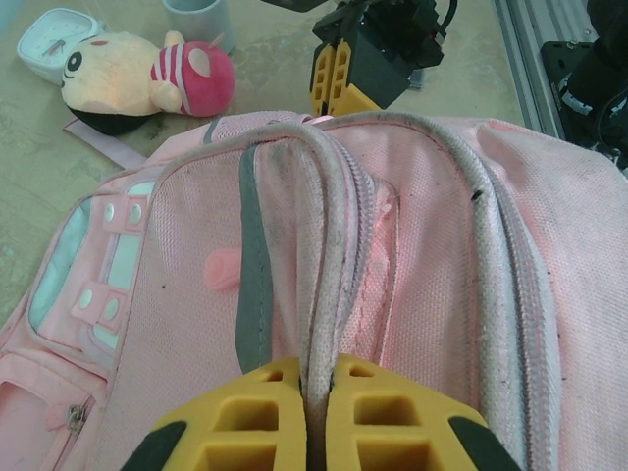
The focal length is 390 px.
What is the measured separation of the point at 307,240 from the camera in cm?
9.6

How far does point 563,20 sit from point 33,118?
28.55 inches

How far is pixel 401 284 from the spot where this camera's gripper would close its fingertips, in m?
0.039

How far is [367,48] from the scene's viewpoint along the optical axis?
0.875 ft

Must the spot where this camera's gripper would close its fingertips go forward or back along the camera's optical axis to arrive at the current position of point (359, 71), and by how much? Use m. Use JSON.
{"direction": "forward", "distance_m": 0.175}

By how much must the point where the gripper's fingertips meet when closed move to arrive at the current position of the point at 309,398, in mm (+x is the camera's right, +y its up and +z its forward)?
(-2, 4, -22)

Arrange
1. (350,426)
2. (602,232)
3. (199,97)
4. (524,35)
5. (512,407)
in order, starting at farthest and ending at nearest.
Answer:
(524,35), (199,97), (602,232), (512,407), (350,426)

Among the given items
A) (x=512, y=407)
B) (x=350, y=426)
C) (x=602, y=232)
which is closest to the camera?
(x=350, y=426)

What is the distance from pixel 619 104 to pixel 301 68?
36.9 centimetres

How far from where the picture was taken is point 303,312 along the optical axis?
8.9 cm

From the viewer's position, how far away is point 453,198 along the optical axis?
0.115m

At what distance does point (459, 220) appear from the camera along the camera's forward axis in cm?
11.1

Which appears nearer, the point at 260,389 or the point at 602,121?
the point at 260,389

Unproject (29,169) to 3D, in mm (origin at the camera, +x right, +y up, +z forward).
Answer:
(-322, 76, 437)

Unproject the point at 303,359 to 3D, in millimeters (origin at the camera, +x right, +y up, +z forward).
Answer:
(-1, -26, 81)

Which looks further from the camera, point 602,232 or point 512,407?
point 602,232

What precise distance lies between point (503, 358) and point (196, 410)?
7.2 cm

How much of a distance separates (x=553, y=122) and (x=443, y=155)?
428 millimetres

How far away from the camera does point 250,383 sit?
3.00 inches

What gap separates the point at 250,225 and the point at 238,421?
0.306ft

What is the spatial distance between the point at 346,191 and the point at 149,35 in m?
0.577

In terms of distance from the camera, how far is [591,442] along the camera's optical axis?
4.17 inches

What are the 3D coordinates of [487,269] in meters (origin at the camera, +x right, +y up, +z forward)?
(0.047, -0.009, 0.101)

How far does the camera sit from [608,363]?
0.111 m

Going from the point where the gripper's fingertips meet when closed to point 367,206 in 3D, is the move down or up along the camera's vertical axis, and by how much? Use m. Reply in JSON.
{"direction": "up", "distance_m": 0.042}

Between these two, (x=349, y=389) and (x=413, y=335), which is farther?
(x=413, y=335)

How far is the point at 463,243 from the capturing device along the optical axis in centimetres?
10.9
